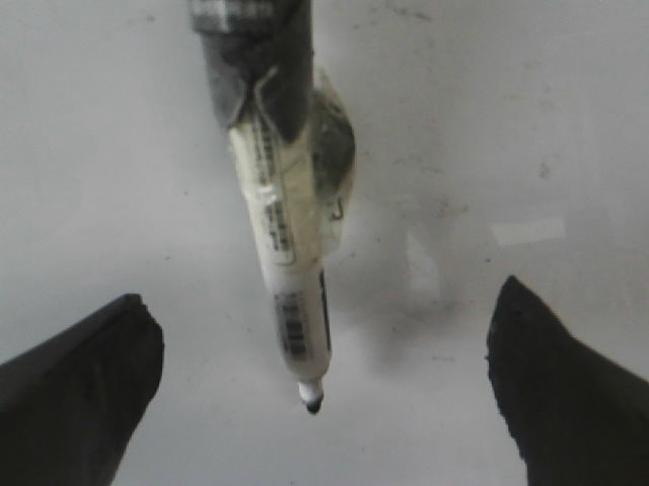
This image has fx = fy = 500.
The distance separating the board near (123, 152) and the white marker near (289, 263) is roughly 5.1 centimetres.
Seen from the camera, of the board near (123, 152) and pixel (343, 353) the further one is pixel (343, 353).
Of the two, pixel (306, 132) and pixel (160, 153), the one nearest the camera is pixel (306, 132).
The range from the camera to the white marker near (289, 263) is 11.6 centimetres.
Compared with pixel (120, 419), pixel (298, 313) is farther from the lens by 3.6 centimetres.
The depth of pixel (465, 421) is 18.8 centimetres.
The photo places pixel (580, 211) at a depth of 14.2 centimetres.
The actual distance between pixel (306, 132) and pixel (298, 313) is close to 5.0 centimetres.
